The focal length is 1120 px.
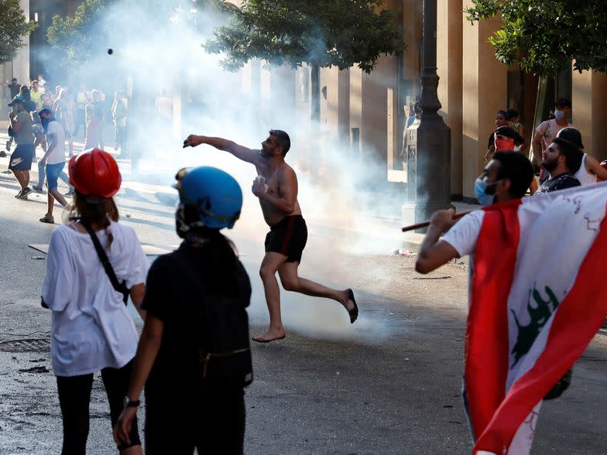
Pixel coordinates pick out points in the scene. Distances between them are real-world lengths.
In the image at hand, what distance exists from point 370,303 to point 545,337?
20.3ft

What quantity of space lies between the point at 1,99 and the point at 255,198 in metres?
36.6

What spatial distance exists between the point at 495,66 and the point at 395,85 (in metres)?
7.13

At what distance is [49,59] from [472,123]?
38152 mm

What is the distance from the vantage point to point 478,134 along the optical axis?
19565mm

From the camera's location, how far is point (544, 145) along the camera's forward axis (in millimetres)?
15198

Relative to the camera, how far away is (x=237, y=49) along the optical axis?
21.4 meters

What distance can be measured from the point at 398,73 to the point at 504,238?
22398 mm

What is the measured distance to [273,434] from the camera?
6.02 metres

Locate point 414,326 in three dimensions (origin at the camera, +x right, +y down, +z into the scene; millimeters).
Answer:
(928, 824, 9329)

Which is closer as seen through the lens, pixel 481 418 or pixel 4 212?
pixel 481 418

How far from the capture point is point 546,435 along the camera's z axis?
6052 mm

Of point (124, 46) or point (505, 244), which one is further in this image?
point (124, 46)

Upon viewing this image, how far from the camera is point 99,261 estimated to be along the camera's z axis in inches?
177

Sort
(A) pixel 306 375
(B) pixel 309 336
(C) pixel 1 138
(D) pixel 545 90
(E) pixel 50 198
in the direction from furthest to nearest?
(C) pixel 1 138 → (D) pixel 545 90 → (E) pixel 50 198 → (B) pixel 309 336 → (A) pixel 306 375

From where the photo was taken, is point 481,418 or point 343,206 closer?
point 481,418

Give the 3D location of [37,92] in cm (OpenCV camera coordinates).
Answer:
(-771, -392, 3240)

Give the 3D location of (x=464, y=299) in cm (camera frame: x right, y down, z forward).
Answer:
(154, 69, 1070)

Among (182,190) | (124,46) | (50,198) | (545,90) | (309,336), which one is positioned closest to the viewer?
(182,190)

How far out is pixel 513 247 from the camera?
4.29 meters

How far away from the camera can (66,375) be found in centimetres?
441

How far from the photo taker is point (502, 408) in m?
4.11

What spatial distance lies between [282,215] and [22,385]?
2.43m
